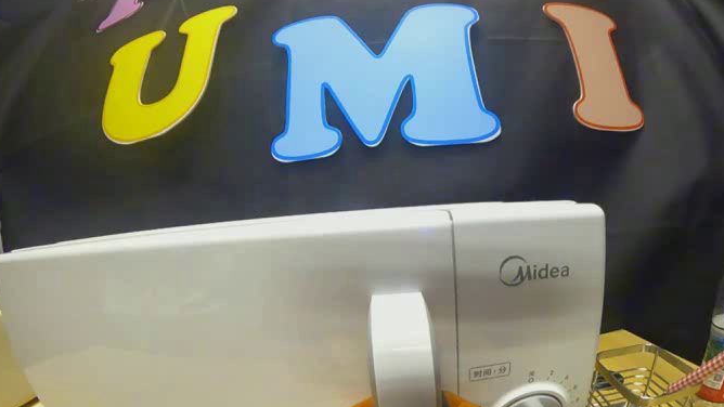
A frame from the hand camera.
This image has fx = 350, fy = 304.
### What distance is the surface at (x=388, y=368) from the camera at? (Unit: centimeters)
~10.1cm

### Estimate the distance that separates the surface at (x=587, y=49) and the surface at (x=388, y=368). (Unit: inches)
~25.6in

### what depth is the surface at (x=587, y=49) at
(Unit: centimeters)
~47.4cm

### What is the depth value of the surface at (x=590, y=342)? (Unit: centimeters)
~12.0cm

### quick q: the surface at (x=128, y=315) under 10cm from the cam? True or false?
false

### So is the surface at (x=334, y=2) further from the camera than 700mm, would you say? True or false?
false

